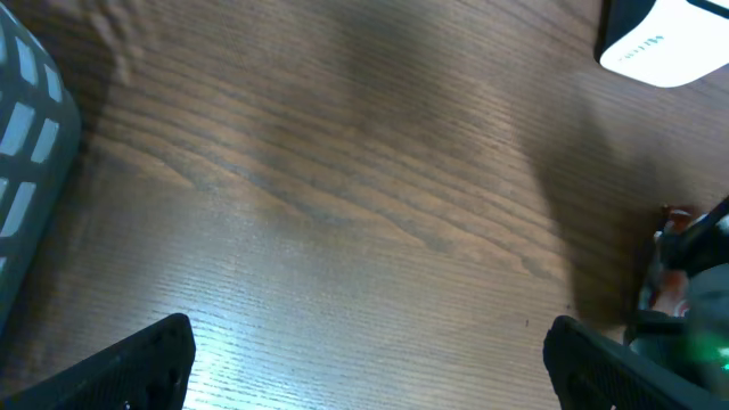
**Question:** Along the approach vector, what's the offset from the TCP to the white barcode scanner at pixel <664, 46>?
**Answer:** approx. 0.232m

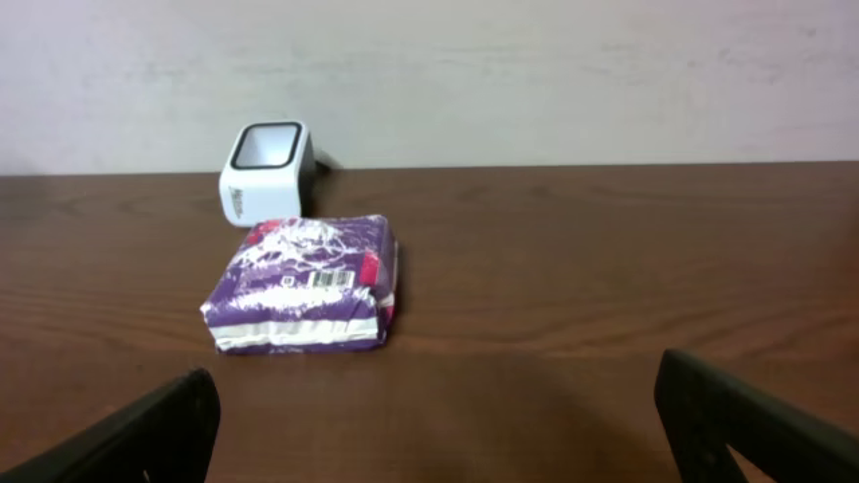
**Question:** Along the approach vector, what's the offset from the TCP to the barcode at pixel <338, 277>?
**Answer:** approx. 0.201m

